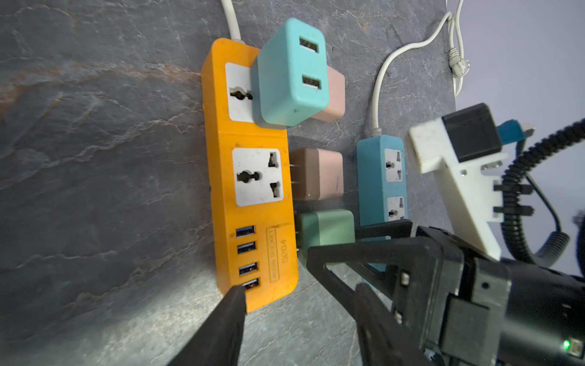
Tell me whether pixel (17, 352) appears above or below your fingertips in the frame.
below
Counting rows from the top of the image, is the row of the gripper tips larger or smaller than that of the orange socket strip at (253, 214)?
larger
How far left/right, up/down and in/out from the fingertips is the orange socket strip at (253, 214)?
2.6 centimeters to the left, 1.1 centimeters up, 4.7 centimeters forward
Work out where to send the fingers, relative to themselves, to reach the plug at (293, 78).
0.0 centimeters to the left, 8.4 centimeters up, 4.6 centimeters forward
